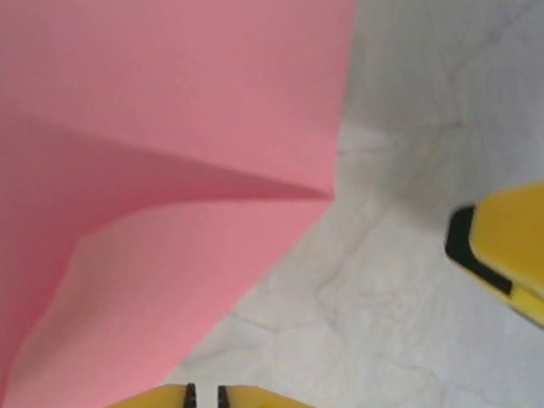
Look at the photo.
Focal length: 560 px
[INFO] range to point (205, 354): 15.2 centimetres.
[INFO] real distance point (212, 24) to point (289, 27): 2.6 centimetres.
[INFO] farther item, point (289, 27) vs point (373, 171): Point (373, 171).
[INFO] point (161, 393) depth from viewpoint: 8.3 centimetres.
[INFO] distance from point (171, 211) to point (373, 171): 7.7 centimetres.
